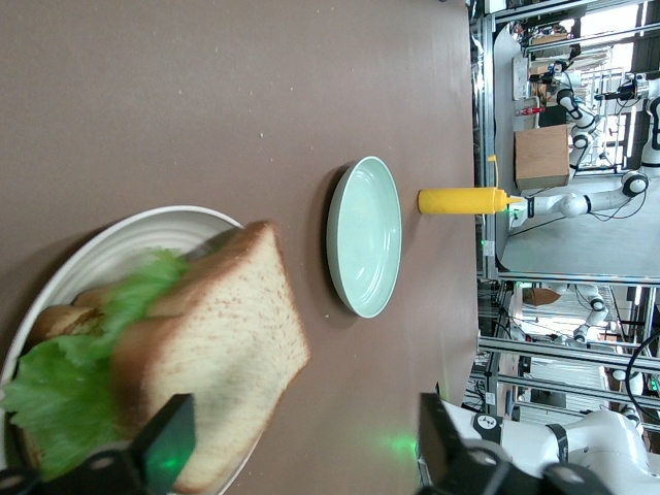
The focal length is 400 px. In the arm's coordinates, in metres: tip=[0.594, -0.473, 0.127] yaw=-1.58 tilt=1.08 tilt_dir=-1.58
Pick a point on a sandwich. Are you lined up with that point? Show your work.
Sandwich: pixel (195, 352)
Where the gripper would land if lowered straight down: (198, 375)
Error right in the picture ≈ 0.000 m
Error up in the picture ≈ 0.012 m
Picture right, in the arm's axes = (cos(yaw), sin(yaw)) = (cos(-1.58), sin(-1.58)) = (-0.009, -1.000)
Picture up, in the arm's axes = (-sin(yaw), cos(yaw)) = (1.000, -0.009)
Move = error right · picture right + error up · picture up = 0.000 · (-0.009, -1.000) + 0.012 · (1.000, -0.009) = (0.012, 0.000) m
Target = tip + move = (0.594, -0.473) + (0.012, 0.000) = (0.606, -0.473) m
Distance to move = √(0.012² + 0.000²) = 0.012 m
Lined up (within 0.02 m)? 0.012 < 0.02, so yes
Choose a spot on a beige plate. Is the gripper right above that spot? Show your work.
Beige plate: pixel (112, 232)
Where the gripper would land if lowered straight down: (198, 375)
Error right in the picture ≈ -0.005 m
Error up in the picture ≈ 0.070 m
Picture right, in the arm's axes = (cos(yaw), sin(yaw)) = (cos(-1.58), sin(-1.58)) = (-0.009, -1.000)
Picture up, in the arm's axes = (-sin(yaw), cos(yaw)) = (1.000, -0.009)
Move = error right · picture right + error up · picture up = -0.005 · (-0.009, -1.000) + 0.070 · (1.000, -0.009) = (0.070, 0.004) m
Target = tip + move = (0.594, -0.473) + (0.070, 0.004) = (0.664, -0.469) m
Distance to move = √(0.070² + 0.004²) = 0.070 m
Lined up (within 0.02 m)? 0.070 ≥ 0.02, so no
